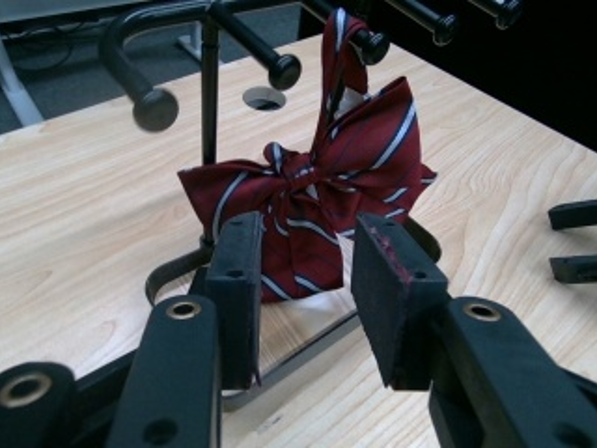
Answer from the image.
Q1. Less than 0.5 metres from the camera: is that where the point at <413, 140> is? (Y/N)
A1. Y

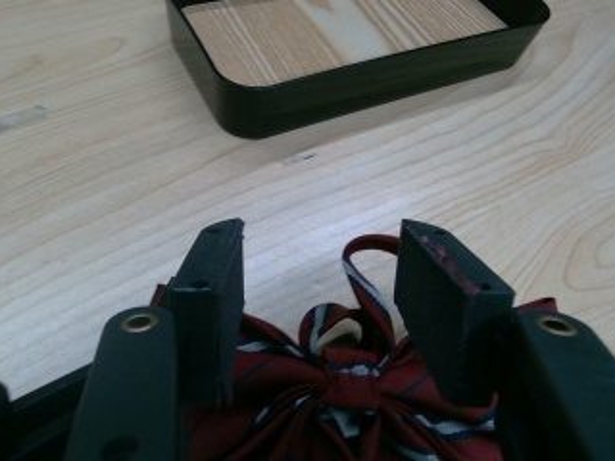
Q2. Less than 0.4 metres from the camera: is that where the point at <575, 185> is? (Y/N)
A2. Y

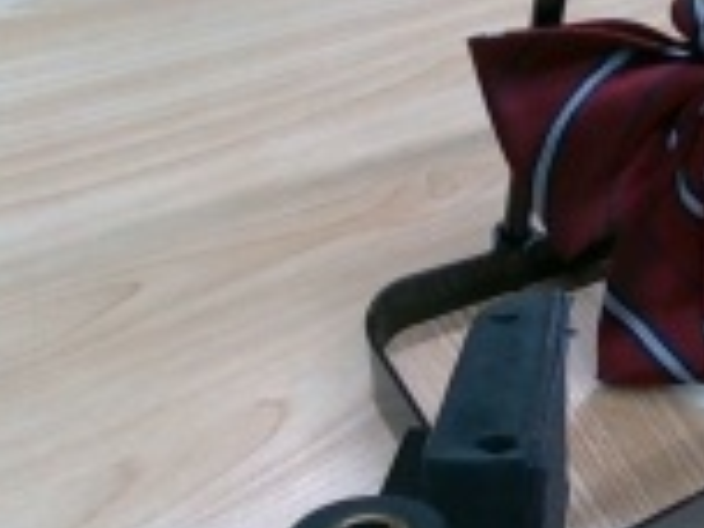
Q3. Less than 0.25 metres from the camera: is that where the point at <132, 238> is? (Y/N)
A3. N

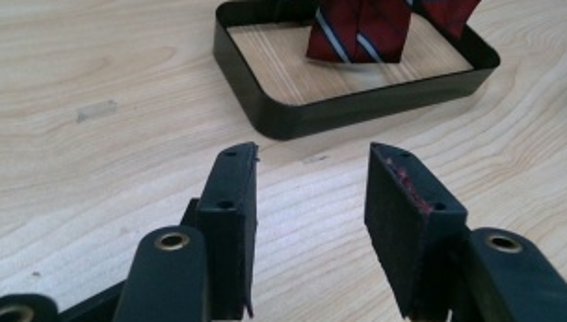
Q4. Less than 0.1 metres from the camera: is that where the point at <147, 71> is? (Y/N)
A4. N

